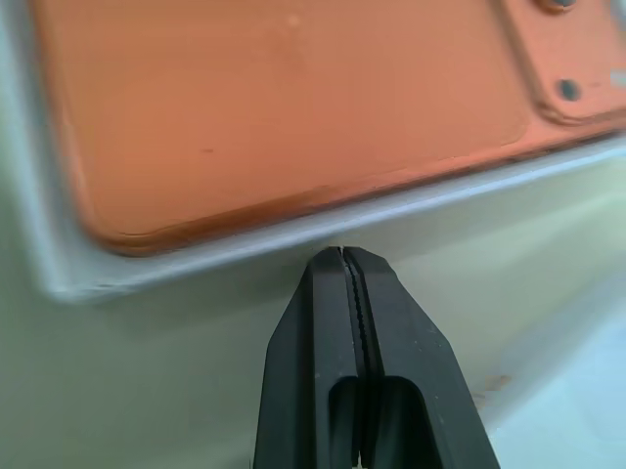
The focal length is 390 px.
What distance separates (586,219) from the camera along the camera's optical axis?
0.425ft

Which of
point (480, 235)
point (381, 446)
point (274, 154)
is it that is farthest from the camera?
point (480, 235)

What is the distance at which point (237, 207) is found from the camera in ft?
0.258

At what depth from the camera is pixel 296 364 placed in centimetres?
6.1

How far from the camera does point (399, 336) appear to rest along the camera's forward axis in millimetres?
64

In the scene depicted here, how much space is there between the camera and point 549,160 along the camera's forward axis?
0.108 metres

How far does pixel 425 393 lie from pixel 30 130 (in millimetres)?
88

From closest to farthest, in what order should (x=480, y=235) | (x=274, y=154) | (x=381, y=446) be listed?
(x=381, y=446) < (x=274, y=154) < (x=480, y=235)

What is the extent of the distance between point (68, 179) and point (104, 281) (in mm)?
20

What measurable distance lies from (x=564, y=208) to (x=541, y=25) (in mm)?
57

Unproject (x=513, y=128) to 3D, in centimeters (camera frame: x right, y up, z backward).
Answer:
(5.5, 2.8, -10.3)

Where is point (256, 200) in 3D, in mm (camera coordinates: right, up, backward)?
(-11, 7, -80)

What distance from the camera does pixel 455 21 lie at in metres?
0.104

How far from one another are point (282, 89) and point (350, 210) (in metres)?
0.031

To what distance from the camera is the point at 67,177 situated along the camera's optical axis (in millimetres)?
72

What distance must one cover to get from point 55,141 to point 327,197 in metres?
0.055

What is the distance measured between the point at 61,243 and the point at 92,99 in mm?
29

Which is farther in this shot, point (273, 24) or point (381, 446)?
point (273, 24)

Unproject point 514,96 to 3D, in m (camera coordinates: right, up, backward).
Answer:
(0.057, 0.038, -0.105)

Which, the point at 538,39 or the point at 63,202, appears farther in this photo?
the point at 538,39

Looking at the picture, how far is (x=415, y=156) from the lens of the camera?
91mm

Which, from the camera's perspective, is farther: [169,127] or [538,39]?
[538,39]

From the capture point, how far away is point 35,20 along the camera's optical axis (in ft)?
0.256
